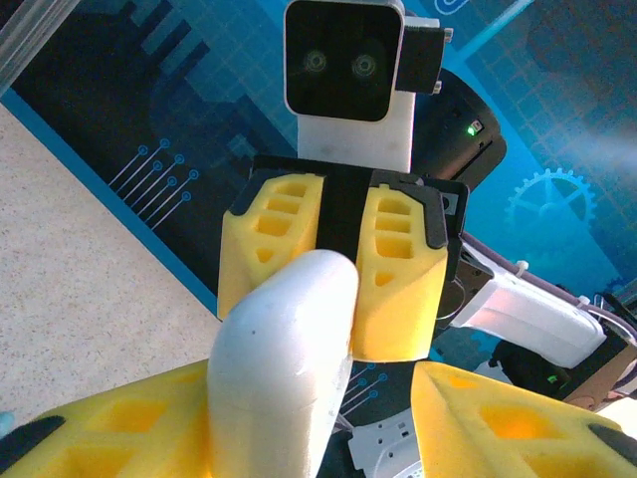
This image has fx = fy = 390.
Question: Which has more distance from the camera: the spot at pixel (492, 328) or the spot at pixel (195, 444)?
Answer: The spot at pixel (492, 328)

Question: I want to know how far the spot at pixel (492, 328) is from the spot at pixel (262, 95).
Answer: About 20 inches

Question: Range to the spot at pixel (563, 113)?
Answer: About 25 inches

